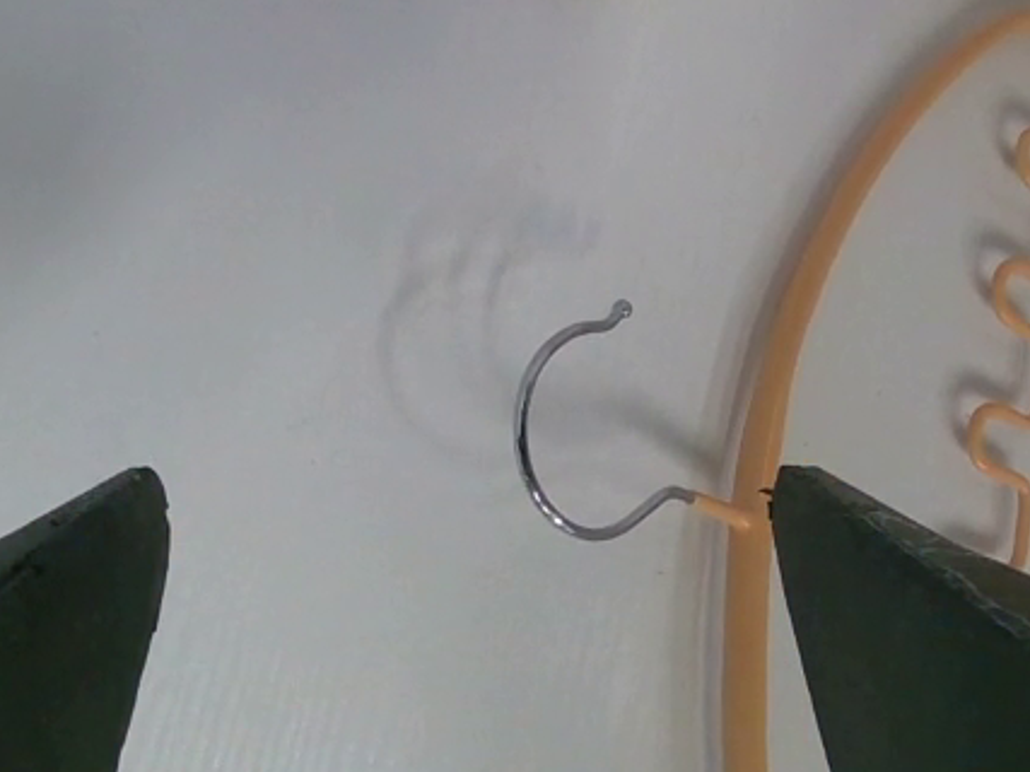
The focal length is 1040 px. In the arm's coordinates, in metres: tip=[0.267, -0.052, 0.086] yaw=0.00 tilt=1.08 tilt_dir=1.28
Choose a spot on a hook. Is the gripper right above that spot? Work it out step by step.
Hook: pixel (664, 495)
Going straight down, the gripper lands at: (292, 491)
Error right in the picture ≈ 0.093 m
Error up in the picture ≈ -0.001 m
Picture right, in the arm's axes = (cos(yaw), sin(yaw)) = (cos(0.00), sin(0.00)) = (1.000, 0.000)
Picture up, in the arm's axes = (-sin(yaw), cos(yaw)) = (0.000, 1.000)
Move = error right · picture right + error up · picture up = 0.093 · (1.000, 0.000) + (-0.001) · (0.000, 1.000) = (0.093, -0.001) m
Goal = tip + move = (0.267, -0.052) + (0.093, -0.001) = (0.360, -0.053) m
Length of the move = √(0.093² + (-0.001)²) = 0.093 m
Lined up (within 0.02 m)? 0.093 ≥ 0.02, so no
